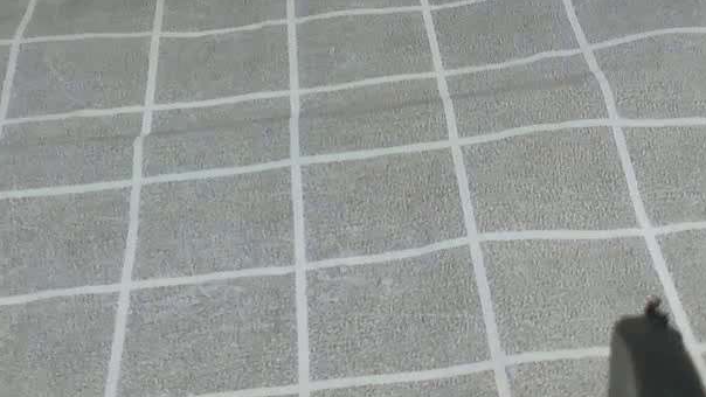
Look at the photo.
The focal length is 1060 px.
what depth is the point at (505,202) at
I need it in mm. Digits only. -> 306
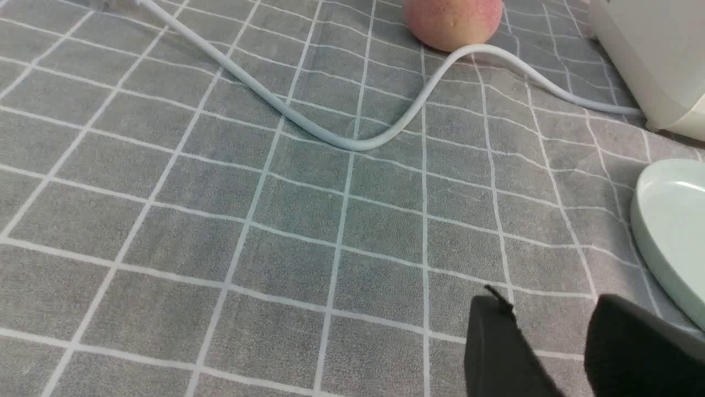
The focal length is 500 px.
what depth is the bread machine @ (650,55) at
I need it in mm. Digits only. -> 438
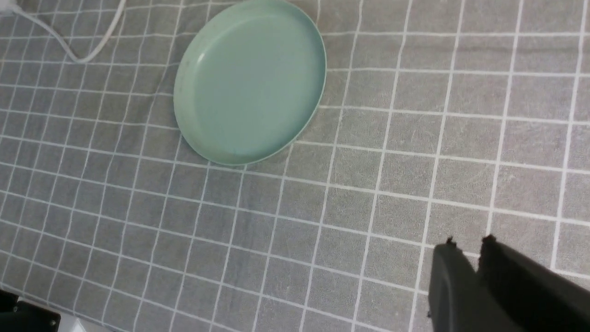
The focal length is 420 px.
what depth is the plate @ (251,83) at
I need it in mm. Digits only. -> 471
